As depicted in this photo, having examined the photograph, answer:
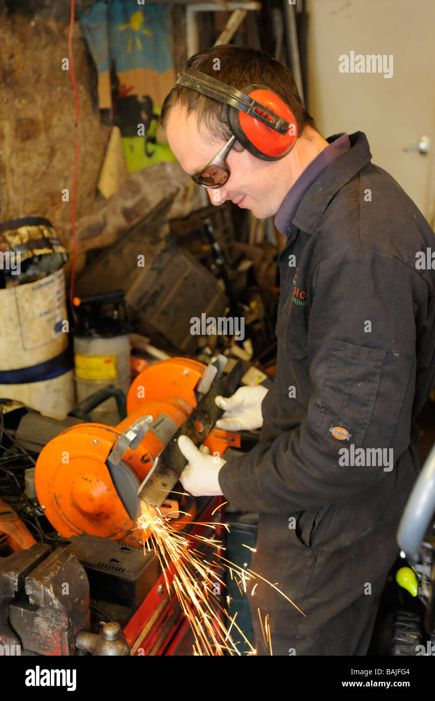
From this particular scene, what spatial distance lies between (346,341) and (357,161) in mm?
537

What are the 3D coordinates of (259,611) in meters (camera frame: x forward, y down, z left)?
(1.94, 0.86, -0.14)

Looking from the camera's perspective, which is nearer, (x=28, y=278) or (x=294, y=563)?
(x=294, y=563)

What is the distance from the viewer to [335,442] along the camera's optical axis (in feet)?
4.72

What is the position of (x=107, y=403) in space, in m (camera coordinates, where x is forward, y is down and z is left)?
(3.29, 0.30, 0.62)

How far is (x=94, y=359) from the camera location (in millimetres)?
3268

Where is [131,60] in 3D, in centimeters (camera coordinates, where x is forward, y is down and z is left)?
(442, -218, 65)

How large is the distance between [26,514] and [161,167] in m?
3.68

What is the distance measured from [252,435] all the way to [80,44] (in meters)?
2.84

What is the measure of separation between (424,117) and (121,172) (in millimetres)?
3072

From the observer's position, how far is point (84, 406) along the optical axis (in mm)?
2549

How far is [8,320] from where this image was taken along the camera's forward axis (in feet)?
9.26

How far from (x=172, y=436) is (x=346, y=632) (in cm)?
83

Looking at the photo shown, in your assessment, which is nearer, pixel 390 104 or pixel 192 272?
pixel 192 272

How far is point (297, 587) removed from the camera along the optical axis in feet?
5.93

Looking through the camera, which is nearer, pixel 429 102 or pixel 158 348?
pixel 158 348

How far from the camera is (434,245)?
158 centimetres

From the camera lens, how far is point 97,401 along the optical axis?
2.62 metres

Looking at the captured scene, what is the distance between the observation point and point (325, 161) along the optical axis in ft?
5.28

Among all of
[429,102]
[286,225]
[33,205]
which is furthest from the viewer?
[429,102]

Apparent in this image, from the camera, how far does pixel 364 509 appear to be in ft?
5.67

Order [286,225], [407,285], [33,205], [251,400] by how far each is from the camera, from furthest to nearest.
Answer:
[33,205]
[251,400]
[286,225]
[407,285]
